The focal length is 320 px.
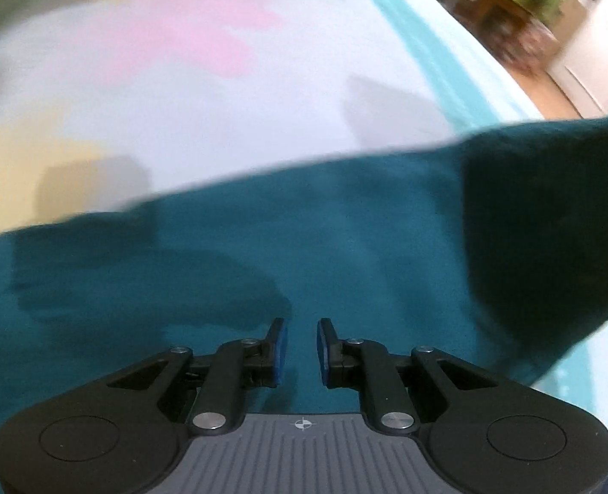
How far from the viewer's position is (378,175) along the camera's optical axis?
10.45 inches

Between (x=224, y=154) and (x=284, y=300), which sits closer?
(x=284, y=300)

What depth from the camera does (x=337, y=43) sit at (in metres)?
0.350

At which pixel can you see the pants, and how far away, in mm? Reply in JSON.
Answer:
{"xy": [305, 242], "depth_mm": 227}

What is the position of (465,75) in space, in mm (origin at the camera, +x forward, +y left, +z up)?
(398, -248, 266)

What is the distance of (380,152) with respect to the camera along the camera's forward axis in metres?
0.279

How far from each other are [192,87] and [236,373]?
0.937ft

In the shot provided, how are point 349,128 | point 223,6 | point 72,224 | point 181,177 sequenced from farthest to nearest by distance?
point 223,6 > point 349,128 > point 181,177 > point 72,224

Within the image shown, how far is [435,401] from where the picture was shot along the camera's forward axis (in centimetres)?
6.9

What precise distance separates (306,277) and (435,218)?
0.127 meters

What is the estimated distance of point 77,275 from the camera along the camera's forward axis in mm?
174

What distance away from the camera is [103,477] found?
0.038 meters

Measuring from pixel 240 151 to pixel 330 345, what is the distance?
0.636 feet

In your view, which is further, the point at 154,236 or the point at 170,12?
the point at 170,12

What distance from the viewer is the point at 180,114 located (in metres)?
0.256

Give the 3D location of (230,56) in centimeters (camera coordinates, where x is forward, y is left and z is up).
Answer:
(30.2, 8.1, 21.0)

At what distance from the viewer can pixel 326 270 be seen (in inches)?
8.64

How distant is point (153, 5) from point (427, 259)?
494 millimetres
